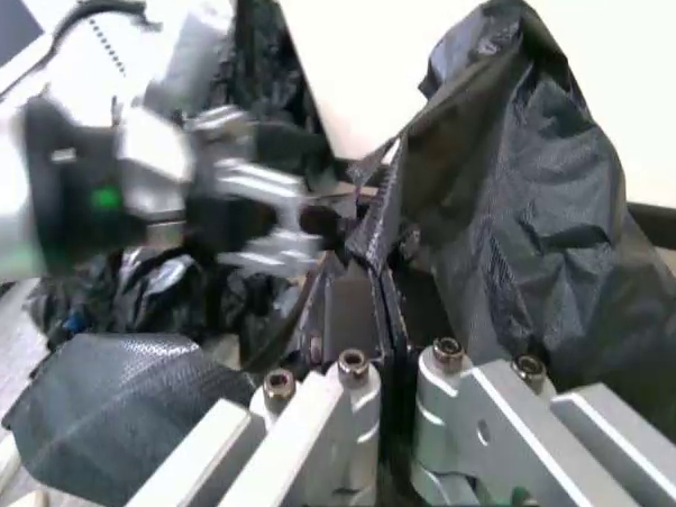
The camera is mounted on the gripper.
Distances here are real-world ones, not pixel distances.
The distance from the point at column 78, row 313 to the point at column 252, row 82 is 54.2 centimetres.
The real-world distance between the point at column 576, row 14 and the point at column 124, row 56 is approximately 115.8 centimetres.
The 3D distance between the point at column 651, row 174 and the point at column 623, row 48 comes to 14.7 centimetres.
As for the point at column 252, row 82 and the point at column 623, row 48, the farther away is the point at column 252, row 82.
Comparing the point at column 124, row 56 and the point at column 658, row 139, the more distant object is the point at column 124, row 56.
